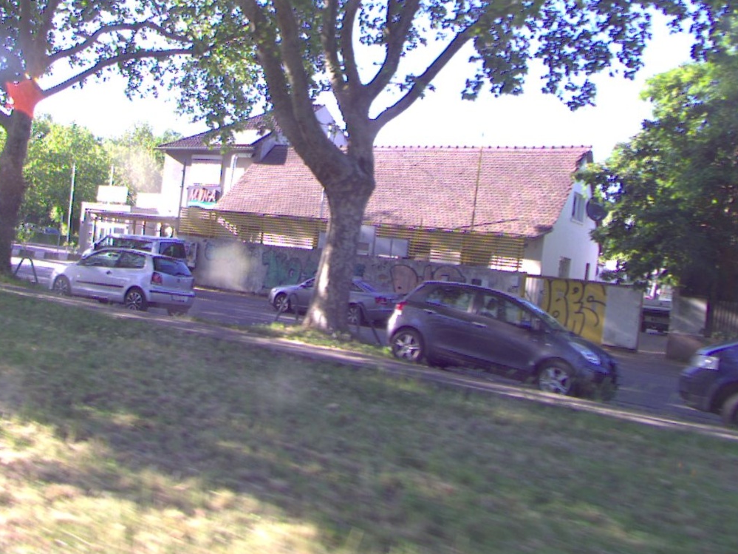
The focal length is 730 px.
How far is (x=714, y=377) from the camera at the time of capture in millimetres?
10167

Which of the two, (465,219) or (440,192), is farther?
(440,192)

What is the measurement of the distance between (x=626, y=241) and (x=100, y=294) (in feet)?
47.9

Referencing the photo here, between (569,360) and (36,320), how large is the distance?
7.89 meters

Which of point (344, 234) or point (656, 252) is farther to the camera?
point (656, 252)

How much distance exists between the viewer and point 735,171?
19.8 metres

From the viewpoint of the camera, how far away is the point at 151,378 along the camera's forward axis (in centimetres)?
727

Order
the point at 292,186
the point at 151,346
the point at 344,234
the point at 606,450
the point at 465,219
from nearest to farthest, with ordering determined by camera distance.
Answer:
the point at 606,450, the point at 151,346, the point at 344,234, the point at 465,219, the point at 292,186

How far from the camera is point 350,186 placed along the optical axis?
44.9ft

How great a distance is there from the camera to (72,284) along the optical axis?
56.5ft

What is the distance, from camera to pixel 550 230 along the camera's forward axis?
25.6 metres

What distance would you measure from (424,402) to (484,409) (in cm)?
62

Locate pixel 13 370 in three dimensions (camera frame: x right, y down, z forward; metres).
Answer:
(-3.47, 0.87, 6.87)

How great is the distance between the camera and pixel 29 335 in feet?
29.2

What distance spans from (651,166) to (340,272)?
1294cm

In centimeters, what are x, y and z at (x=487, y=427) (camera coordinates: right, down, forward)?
(108, 133, 682)

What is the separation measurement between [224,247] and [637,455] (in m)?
25.6

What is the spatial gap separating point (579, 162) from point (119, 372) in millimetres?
23417

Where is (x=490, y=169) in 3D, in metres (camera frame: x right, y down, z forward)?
(4.76, -4.10, 29.40)

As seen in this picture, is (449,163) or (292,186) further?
(292,186)

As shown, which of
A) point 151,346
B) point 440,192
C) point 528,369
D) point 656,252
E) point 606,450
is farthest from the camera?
point 440,192

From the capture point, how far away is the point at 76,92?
74.6 feet

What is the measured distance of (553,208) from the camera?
86.6 ft
